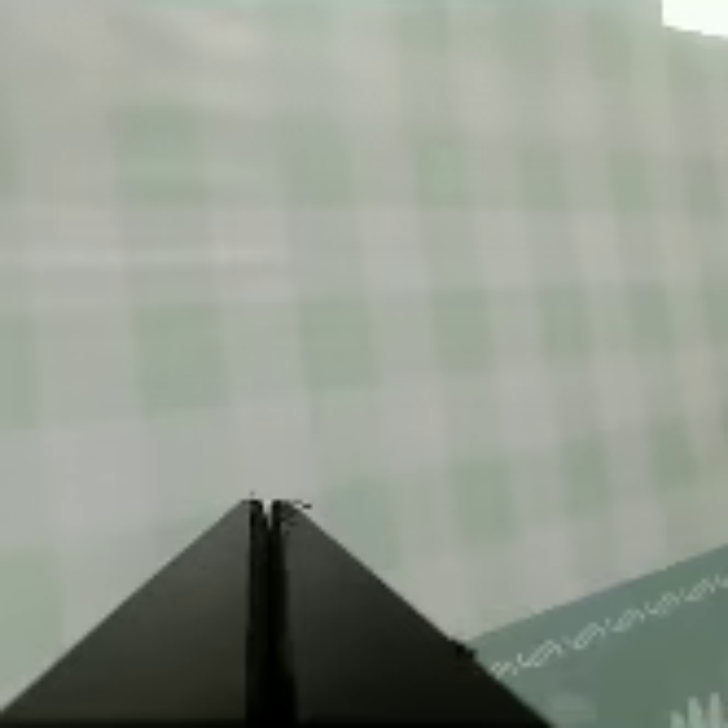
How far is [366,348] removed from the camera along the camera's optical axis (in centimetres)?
44.6

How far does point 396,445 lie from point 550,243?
0.153m

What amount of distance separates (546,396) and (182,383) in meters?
0.210

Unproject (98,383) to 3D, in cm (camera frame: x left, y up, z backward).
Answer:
(9.1, -0.7, -35.8)

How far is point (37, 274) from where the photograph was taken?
1.140 ft

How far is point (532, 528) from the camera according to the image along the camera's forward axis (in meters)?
0.504

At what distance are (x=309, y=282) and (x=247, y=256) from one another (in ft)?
0.104

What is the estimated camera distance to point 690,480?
599mm

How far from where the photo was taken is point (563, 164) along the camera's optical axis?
21.91 inches

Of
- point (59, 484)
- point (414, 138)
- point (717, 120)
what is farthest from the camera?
point (717, 120)

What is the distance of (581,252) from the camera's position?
558 mm

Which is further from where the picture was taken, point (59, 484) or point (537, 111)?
point (537, 111)

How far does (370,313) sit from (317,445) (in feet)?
0.212

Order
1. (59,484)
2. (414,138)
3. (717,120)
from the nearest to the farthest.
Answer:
(59,484)
(414,138)
(717,120)

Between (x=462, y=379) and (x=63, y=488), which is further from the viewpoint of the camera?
(x=462, y=379)

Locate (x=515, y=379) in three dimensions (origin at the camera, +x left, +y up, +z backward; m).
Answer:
(-0.072, -0.007, -0.509)

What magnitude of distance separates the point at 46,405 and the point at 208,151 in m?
0.121

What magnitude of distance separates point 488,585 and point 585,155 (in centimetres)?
23.8

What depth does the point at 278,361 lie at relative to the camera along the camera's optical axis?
413mm

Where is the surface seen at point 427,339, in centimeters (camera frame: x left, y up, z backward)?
(-2.8, 1.1, -47.1)

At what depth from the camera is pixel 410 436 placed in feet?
1.499

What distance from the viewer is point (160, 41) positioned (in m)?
0.393

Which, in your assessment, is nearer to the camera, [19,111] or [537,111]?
[19,111]
